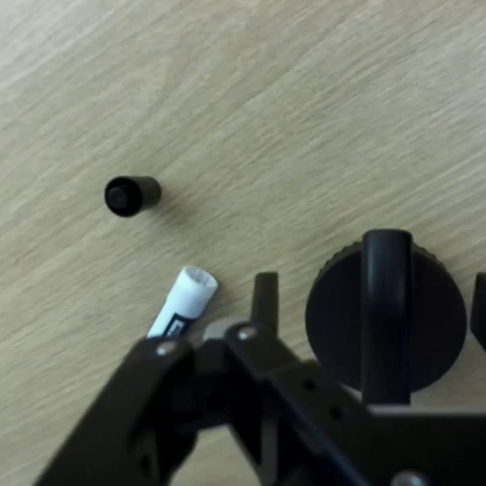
**If y coordinates were measured upward from the bottom edge of the photo, which of the small cap at (132, 196) or the wooden worktop at (267, 114) would have the larger y?**
the wooden worktop

**If a scanner read the photo column by column starting from the right, which would it reach first: the wooden worktop at (267, 114) or the lid at (386, 318)?**
the lid

**If the image is given a quarter turn counterclockwise, would the small cap at (132, 196) end up below or above the lid at (386, 318)?**
below

**Sorting the wooden worktop at (267, 114) and the lid at (386, 318) by pixel row counted from the top, largest first, which ends up first in the list: the lid at (386, 318) or the wooden worktop at (267, 114)?**
the lid

**If the small cap at (132, 196) shifted slightly left in the frame, would the horizontal distance between the small cap at (132, 196) and the wooden worktop at (267, 114) shrink?**
no

